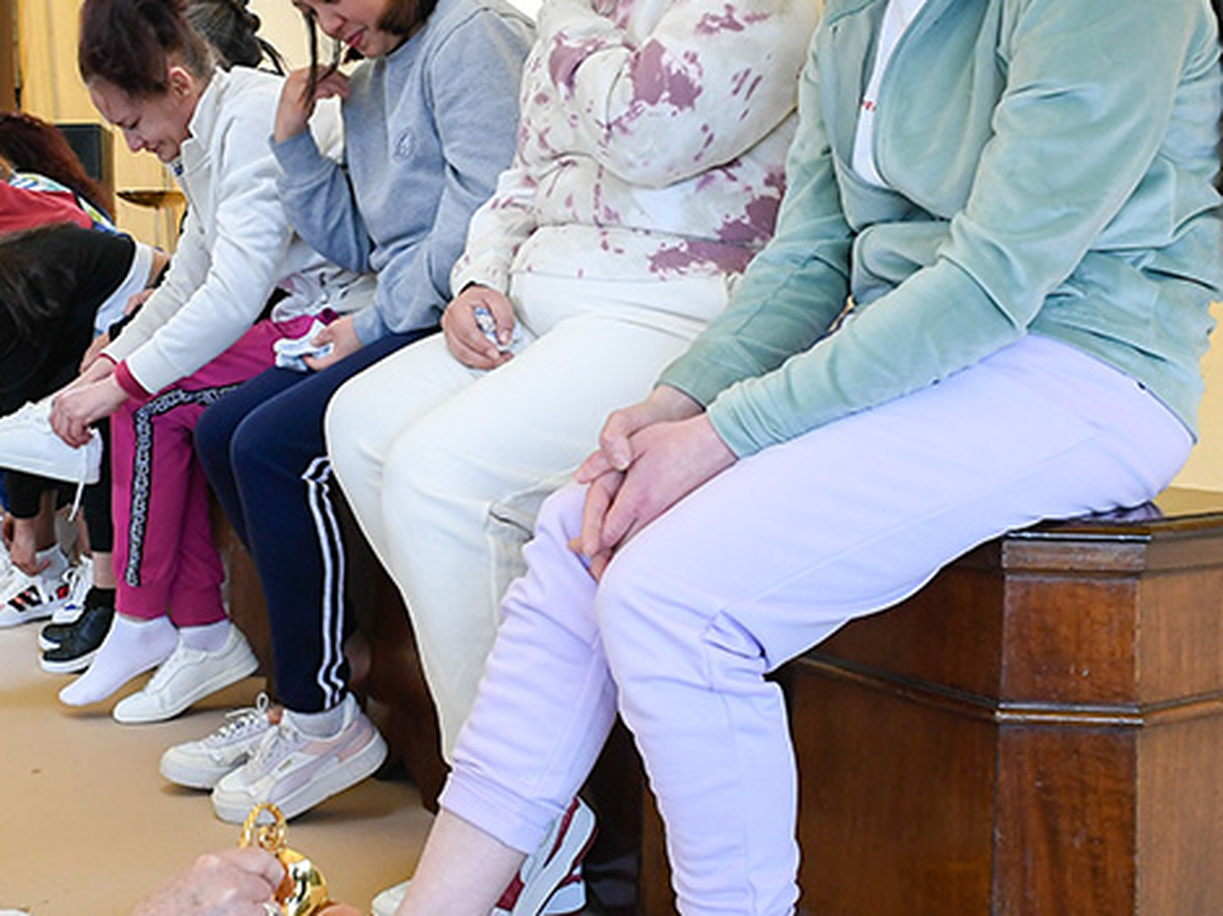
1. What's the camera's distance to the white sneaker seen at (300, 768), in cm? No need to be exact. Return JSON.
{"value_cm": 212}
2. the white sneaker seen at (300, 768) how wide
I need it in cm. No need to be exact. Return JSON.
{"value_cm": 10}
